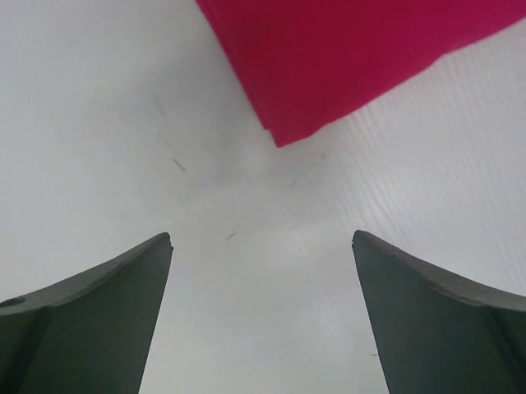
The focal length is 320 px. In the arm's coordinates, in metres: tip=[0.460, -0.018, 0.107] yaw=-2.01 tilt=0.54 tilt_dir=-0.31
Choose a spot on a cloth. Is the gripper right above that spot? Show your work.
Cloth: at (311, 61)
Spot straight below the gripper: (272, 180)
Gap right in the image ≈ 0.023 m
Gap up in the image ≈ 0.082 m
Image right, in the arm's axes = (cos(yaw), sin(yaw)) = (cos(-2.01), sin(-2.01)) = (-0.425, -0.905)
Image up, in the arm's axes = (-sin(yaw), cos(yaw)) = (0.905, -0.425)
Move = gap right × image right + gap up × image up = 0.023 × (-0.425, -0.905) + 0.082 × (0.905, -0.425) = (0.064, -0.056) m
New position = tip + move = (0.460, -0.018) + (0.064, -0.056) = (0.524, -0.074) m
Distance to move = √(0.064² + (-0.056)²) = 0.085 m
Lined up (within 0.02 m)? 0.085 ≥ 0.02, so no
